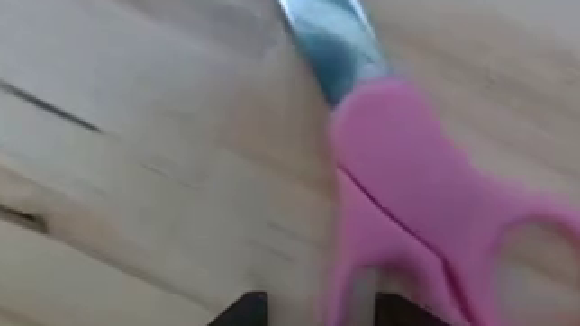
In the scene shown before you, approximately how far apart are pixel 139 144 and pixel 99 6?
0.077ft

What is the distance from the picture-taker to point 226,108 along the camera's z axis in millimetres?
99

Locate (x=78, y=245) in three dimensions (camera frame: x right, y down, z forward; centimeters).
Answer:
(-3.7, 1.5, 10.0)

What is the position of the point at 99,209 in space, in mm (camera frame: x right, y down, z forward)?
(-33, 8, 100)

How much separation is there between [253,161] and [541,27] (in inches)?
2.07

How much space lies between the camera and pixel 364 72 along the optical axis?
9.7 cm

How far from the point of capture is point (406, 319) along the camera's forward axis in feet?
0.29

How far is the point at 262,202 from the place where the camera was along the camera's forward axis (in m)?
0.10

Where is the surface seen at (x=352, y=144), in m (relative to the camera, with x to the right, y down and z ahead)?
(0.010, -0.003, 0.098)

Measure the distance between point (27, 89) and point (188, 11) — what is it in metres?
0.03

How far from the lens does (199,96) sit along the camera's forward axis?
0.325 ft

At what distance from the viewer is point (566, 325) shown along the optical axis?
10.2cm

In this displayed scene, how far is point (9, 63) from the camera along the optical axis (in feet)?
0.32

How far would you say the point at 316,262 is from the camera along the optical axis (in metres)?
0.10

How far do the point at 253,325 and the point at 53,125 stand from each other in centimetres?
4.8

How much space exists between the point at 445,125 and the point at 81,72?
6.2 cm

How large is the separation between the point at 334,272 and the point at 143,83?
4.6 centimetres

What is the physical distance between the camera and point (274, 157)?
10.0 centimetres
